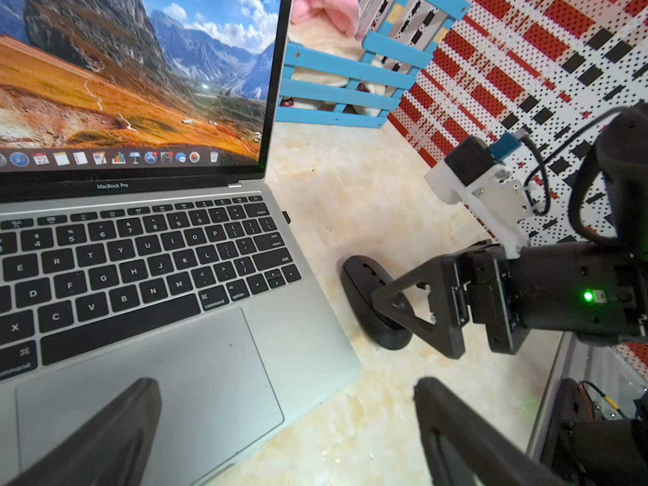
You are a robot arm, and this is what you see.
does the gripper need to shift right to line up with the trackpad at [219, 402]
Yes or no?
No.

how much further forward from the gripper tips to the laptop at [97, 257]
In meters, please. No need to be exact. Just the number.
0.11

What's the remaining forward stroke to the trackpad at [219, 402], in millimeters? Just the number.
56

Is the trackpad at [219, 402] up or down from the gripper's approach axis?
down

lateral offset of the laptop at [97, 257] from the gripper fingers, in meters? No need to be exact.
left by 0.14

